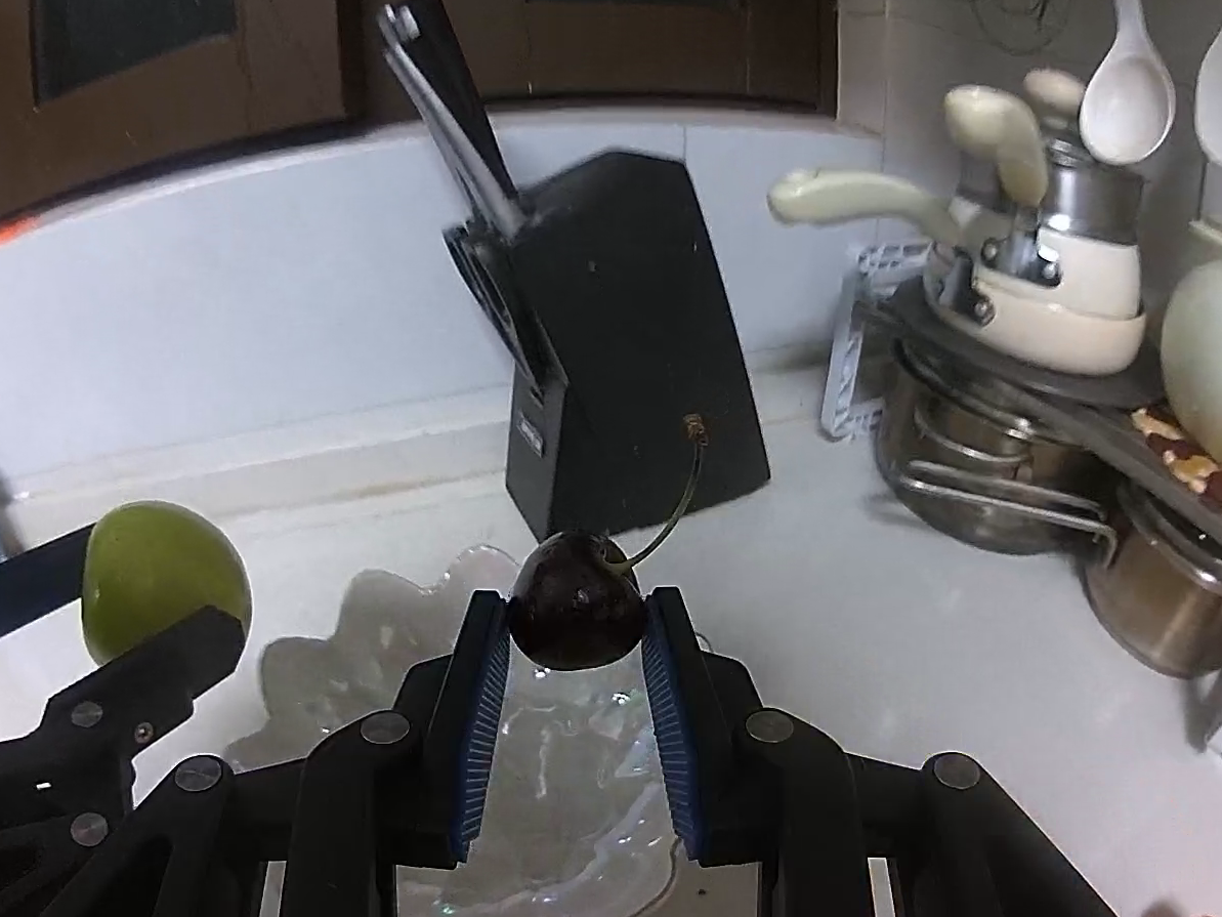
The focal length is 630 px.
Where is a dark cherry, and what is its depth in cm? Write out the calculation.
Pixel: (573, 608)
Edge pixels: (577, 531), (577, 669)
Apparent span = 669 − 531 = 138 px
Real span ≈ 2.6 cm
Distance = focal length × real span ÷ apparent span = 630 × 2.6 ÷ 138 = 11.9 cm
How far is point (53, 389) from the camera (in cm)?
35.5
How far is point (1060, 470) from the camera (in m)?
0.31
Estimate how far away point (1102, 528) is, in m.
0.28
